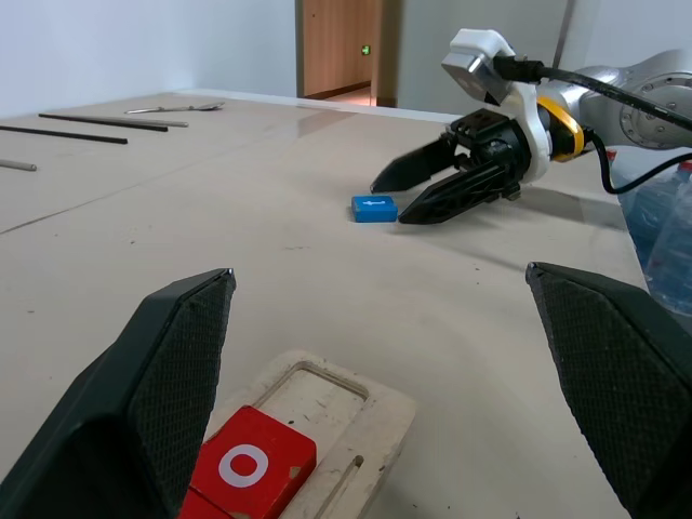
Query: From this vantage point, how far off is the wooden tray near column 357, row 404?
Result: 0.162 meters.
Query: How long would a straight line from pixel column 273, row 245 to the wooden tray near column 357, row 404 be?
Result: 0.147 meters.
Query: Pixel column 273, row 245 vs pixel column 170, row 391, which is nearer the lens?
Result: Pixel column 170, row 391.
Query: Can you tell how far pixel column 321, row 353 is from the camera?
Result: 0.196 meters.
